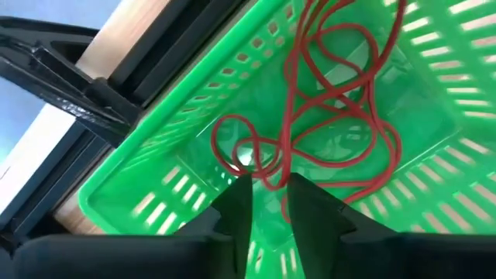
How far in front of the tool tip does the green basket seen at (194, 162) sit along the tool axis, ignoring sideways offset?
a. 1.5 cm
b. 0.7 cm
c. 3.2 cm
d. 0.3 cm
c.
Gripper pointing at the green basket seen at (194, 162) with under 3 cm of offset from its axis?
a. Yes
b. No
b.
